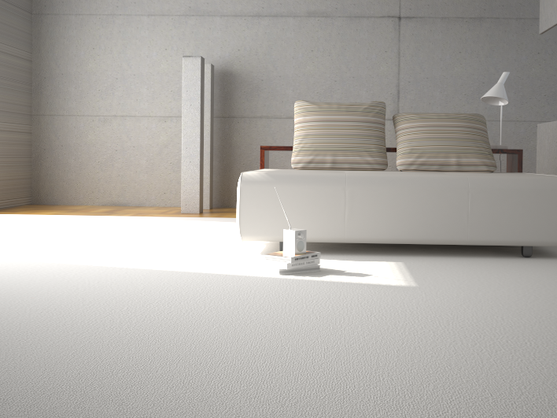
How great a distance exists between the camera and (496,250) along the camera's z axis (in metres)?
4.72

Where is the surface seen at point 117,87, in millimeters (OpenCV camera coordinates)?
(-1944, -1471, 8485)

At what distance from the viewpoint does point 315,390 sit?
6.18 feet

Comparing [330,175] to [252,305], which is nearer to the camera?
[252,305]

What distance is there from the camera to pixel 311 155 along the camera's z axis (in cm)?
563

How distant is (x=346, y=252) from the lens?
4586 mm

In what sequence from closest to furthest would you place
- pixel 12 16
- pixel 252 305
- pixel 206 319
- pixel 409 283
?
1. pixel 206 319
2. pixel 252 305
3. pixel 409 283
4. pixel 12 16

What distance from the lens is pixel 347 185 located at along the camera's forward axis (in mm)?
4363

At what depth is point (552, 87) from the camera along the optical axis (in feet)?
26.4

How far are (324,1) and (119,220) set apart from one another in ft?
12.0

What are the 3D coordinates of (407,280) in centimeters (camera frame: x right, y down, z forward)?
(66, 37, 354)

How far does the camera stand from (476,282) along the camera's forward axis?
3504 millimetres

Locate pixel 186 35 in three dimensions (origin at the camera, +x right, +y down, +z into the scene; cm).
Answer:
(-111, -210, 836)

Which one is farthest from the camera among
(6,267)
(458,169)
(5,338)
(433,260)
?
(458,169)

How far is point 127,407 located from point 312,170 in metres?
3.86

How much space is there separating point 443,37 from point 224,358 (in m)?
6.79

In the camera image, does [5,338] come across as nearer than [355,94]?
Yes

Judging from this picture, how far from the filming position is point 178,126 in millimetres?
8459

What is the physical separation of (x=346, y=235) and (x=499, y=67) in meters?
4.68

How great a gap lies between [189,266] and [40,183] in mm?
5301

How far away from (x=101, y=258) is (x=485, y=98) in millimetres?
3666

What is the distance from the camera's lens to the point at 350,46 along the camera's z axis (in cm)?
821

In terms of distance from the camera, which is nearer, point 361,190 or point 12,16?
point 361,190
